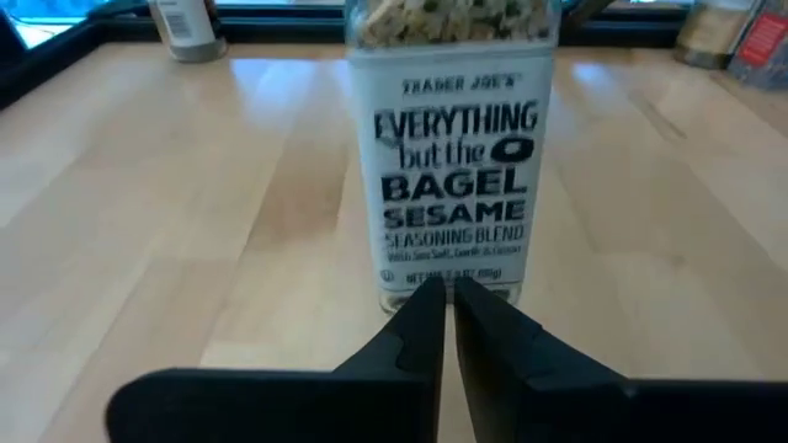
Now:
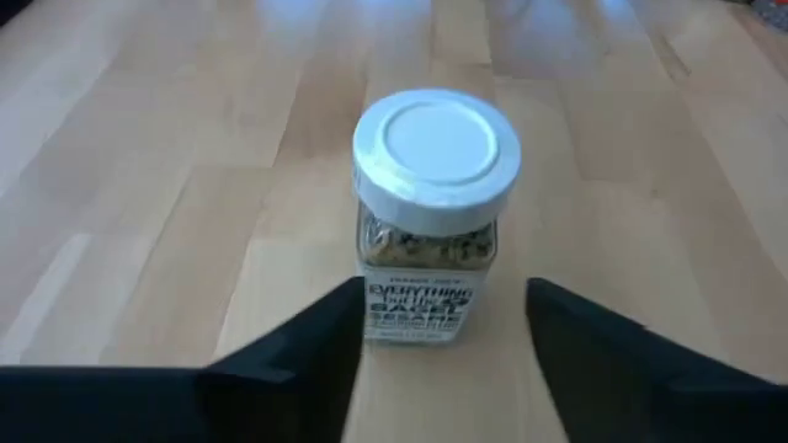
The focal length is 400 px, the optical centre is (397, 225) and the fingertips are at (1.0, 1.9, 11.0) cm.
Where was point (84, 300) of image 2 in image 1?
out of view
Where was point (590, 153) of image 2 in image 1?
[598, 222]
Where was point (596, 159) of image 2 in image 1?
[606, 228]
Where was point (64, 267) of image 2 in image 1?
out of view
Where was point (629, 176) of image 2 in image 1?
[645, 243]
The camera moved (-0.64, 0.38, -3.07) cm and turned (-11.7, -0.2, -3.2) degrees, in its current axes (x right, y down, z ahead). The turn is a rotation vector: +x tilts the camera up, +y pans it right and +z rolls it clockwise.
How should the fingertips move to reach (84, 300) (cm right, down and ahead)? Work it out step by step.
In image 1: out of view, so can't triangulate
Depth by eye ≈ 18.6 cm
Right of the camera ≈ -14.8 cm
Down from the camera ≈ 3.5 cm
Offset = (right, down, depth) - fingertips = (-14.8, 3.5, 18.6) - (1.0, 1.9, 11.0) = (-15.8, 1.6, 7.6) cm
If I closed now, would that point be between the fingertips? no
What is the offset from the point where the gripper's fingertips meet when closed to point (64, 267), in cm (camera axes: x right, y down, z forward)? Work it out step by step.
In image 1: out of view, so can't triangulate
Depth by eye ≈ 19.5 cm
Right of the camera ≈ -16.5 cm
Down from the camera ≈ 2.1 cm
Offset = (right, down, depth) - fingertips = (-16.5, 2.1, 19.5) - (1.0, 1.9, 11.0) = (-17.5, 0.2, 8.5) cm
If I closed now, would that point be between the fingertips? no
